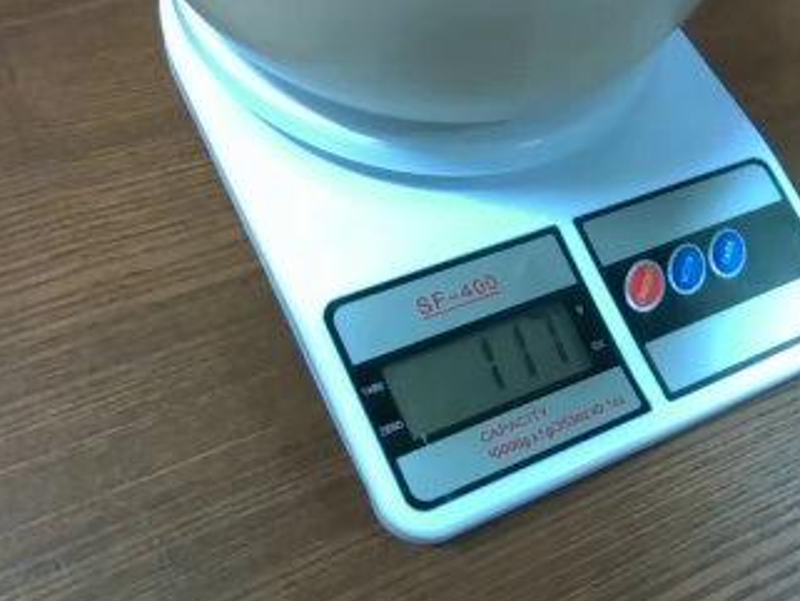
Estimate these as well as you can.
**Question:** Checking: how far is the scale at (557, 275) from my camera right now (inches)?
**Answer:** Looks like 8.4 inches.

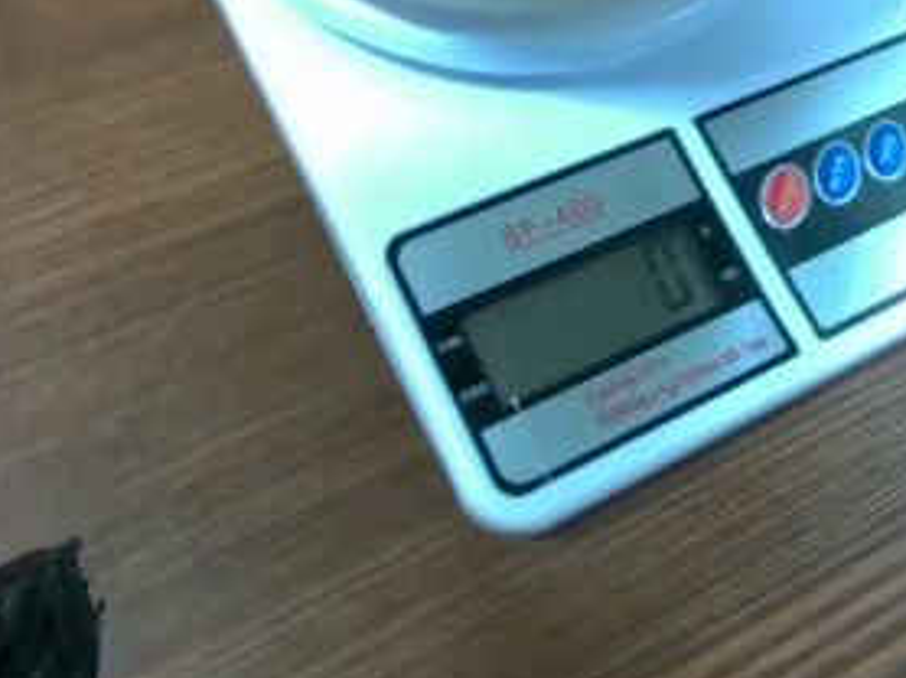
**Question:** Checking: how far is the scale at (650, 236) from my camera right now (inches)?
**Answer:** Looks like 8.7 inches.

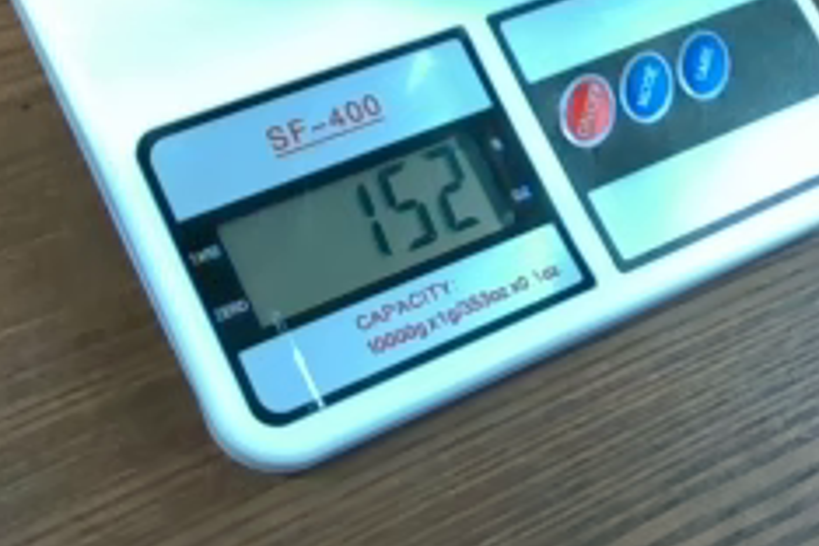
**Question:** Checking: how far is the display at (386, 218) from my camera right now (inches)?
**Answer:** Looks like 7.9 inches.

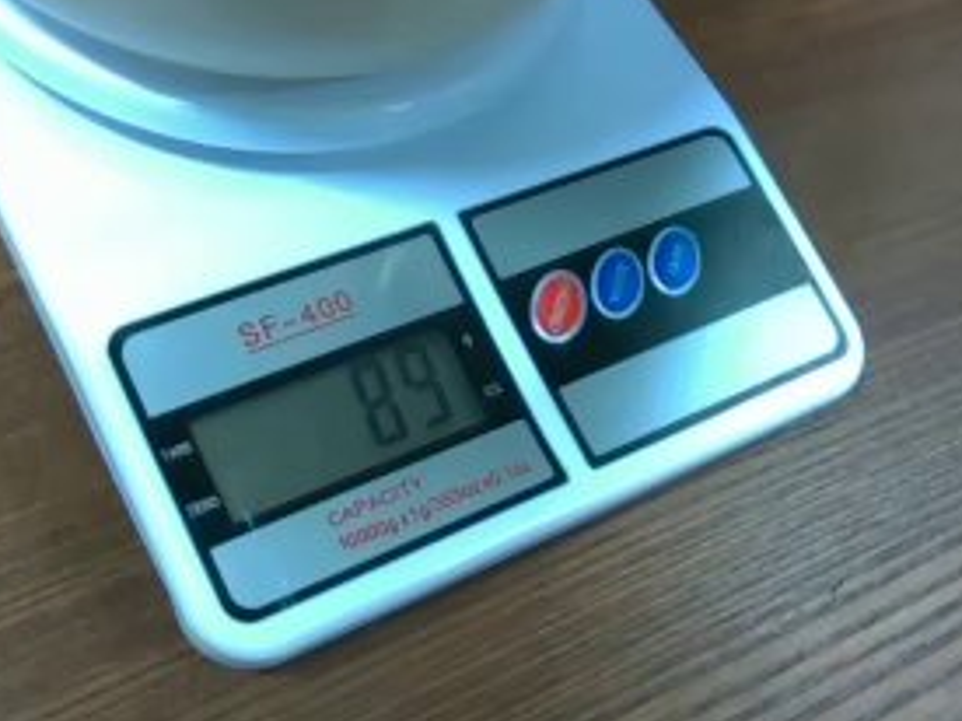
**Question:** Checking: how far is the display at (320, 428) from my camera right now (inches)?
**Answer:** Looks like 7.9 inches.

